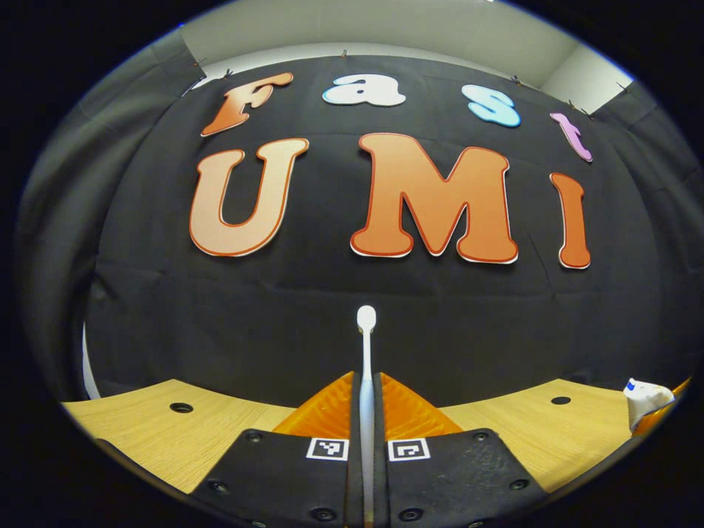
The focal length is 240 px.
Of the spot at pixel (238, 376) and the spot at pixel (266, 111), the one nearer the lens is the spot at pixel (238, 376).
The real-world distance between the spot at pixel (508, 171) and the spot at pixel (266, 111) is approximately 72.9 cm.
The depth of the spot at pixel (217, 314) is 47.4 cm.
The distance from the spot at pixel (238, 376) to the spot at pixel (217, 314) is 17.6 cm.
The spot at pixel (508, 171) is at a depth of 52.0 cm.
